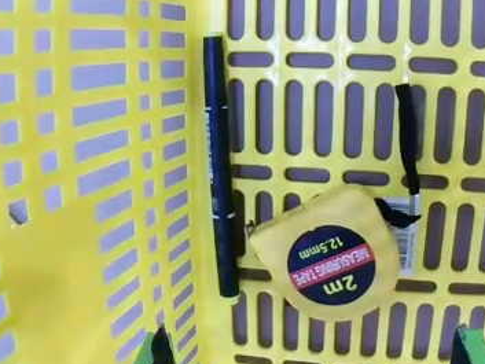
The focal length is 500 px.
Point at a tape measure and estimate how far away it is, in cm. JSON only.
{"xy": [330, 253], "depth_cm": 21.9}
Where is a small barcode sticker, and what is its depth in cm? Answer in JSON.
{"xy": [407, 235], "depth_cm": 23.4}
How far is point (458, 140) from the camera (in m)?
0.219
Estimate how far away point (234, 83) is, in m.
0.228
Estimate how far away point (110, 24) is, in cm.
15.6
